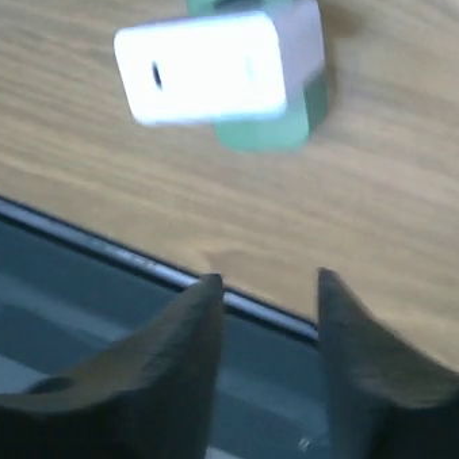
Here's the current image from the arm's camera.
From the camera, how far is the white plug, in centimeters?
Close to 16.2 cm.
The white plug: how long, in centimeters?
7.0 cm or so.
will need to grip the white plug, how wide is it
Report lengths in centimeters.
3.2 cm
